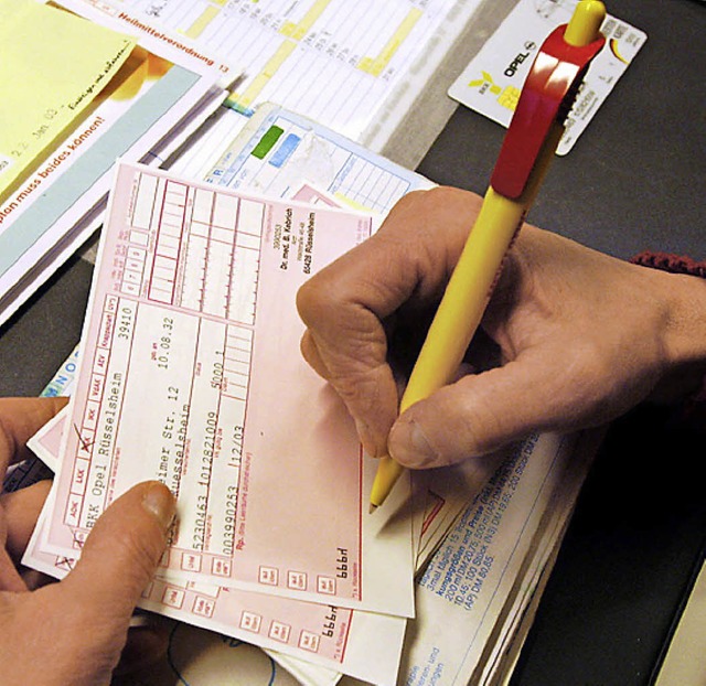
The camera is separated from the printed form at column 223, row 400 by 15.9 inches.
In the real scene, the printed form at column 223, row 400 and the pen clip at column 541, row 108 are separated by 6.0 inches, point to point.
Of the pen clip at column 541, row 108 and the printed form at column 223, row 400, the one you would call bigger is the printed form.
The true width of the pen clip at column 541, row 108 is 0.5 inches.
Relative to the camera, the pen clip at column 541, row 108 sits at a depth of 12.2 inches.
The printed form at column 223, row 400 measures 3.4 inches across.
